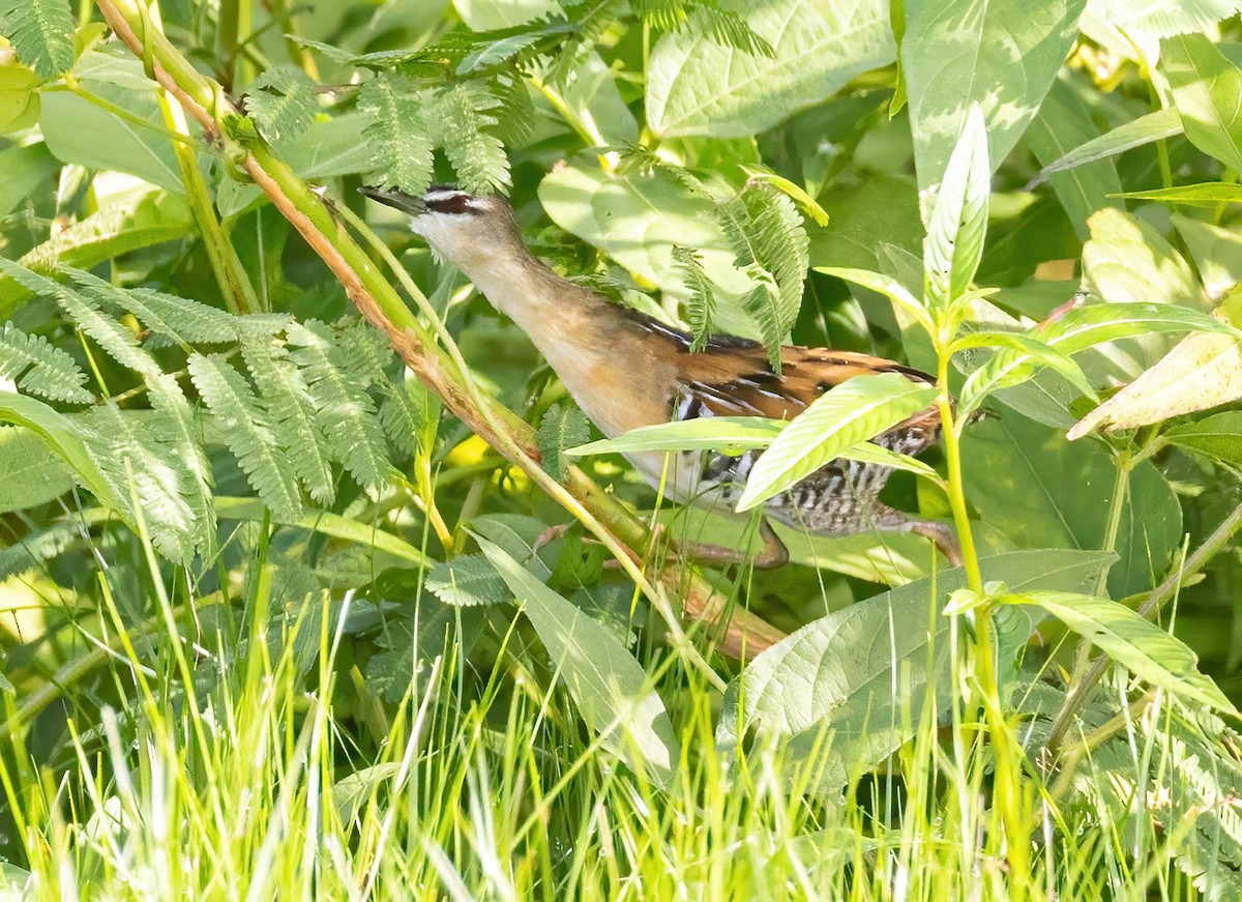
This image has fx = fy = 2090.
What distance is the thick green stalk at pixel (985, 644) from the camera at?
A: 880 mm B: 437 mm
B
What distance is the green leaf at pixel (874, 666) from the camera at?
A: 300 mm B: 496 mm
B
What distance is the bird at pixel (672, 379) from the camera at?
A: 602 mm B: 2377 mm C: 1197 mm
A
